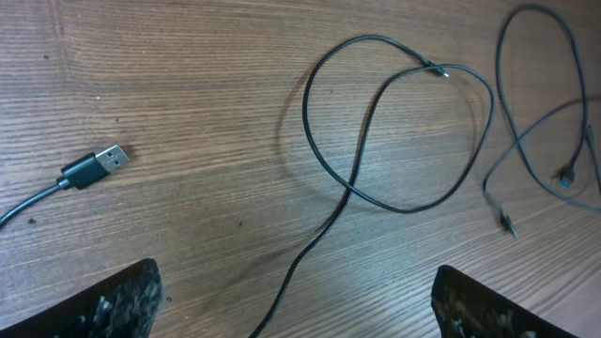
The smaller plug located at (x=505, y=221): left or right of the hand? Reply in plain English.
To bring the tool in line with the smaller plug located at (x=505, y=221), nudge it right.

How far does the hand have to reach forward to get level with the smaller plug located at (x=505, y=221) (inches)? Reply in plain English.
Projected onto the approach axis, the distance from the fingertips to the smaller plug located at (x=505, y=221) comes to 9 in.

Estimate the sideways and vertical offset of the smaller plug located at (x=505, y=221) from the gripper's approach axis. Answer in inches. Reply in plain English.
To line the gripper up with the smaller plug located at (x=505, y=221) in its own frame, it should move 10 in to the right and 6 in down.

